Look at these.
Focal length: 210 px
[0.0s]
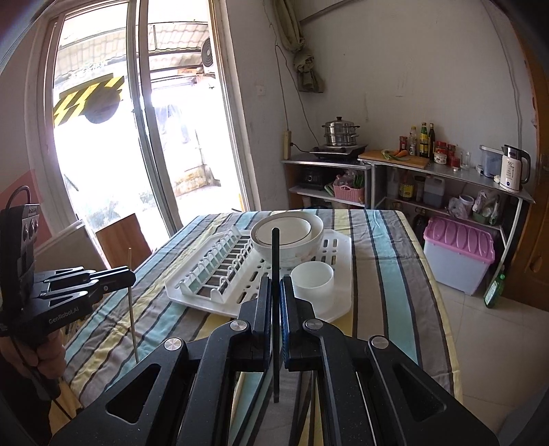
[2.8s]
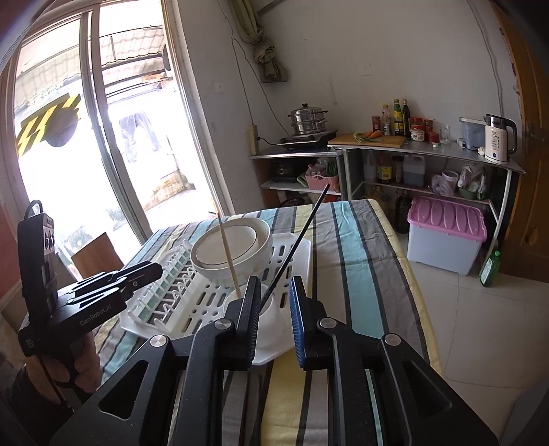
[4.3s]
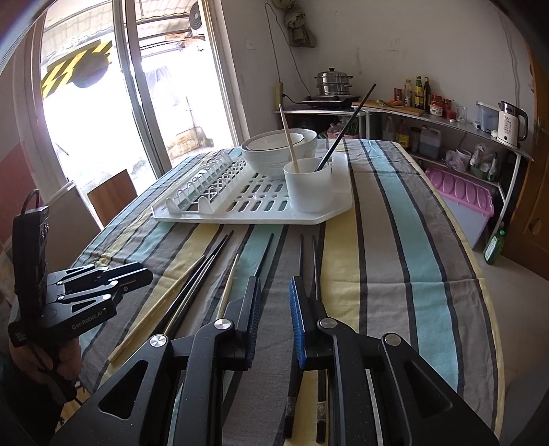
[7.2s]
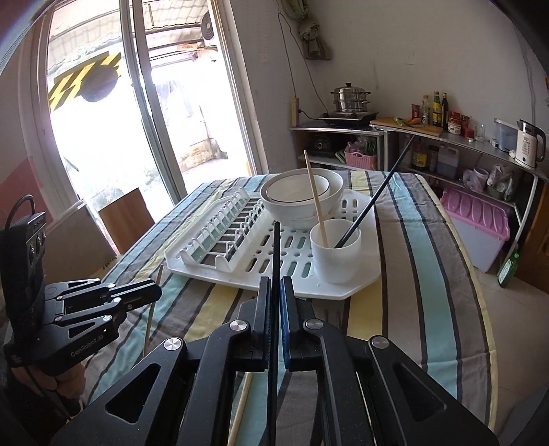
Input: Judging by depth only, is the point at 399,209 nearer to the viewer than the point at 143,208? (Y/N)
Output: Y
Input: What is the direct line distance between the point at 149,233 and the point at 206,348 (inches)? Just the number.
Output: 21.8
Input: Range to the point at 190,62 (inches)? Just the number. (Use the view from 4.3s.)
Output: 69.9
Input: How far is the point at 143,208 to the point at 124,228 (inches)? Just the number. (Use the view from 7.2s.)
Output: 6.6
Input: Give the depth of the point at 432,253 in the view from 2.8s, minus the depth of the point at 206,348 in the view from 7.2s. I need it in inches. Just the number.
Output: 36.8
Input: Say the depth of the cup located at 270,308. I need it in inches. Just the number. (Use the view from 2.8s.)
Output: 9.4
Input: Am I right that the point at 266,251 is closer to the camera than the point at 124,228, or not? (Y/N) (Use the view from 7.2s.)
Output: Y
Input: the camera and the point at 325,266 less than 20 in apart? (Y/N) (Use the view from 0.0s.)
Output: Y
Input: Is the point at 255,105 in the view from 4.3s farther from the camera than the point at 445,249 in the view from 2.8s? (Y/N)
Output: Y
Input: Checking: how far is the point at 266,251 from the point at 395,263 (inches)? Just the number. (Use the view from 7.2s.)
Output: 8.5
